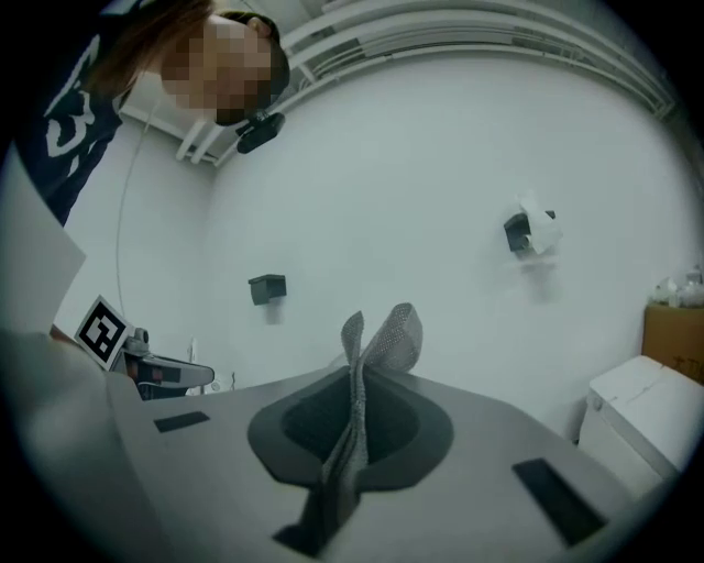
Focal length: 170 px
Locate any cloth with one point. (381, 341)
From the camera, how far is the point at (391, 352)? Roughly is fine. 11 centimeters
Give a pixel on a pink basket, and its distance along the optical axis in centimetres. not in this picture
